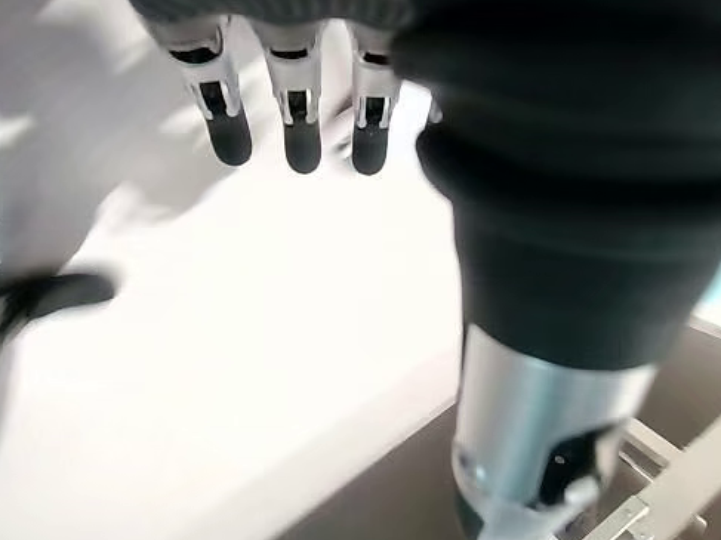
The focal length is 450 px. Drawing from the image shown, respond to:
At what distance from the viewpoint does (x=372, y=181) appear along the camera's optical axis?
0.823m

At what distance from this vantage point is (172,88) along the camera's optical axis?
60.5 cm

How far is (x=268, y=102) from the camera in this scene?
0.677 m

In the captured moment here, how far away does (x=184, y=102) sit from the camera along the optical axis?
2.031ft

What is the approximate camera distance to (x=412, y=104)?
0.584 m

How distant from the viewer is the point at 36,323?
619 mm

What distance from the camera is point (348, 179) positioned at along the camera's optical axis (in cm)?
79.6

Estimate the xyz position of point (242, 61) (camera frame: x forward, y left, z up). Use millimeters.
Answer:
(637, 168, 291)

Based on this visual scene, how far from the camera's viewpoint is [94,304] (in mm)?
651

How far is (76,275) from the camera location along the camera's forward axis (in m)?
0.626
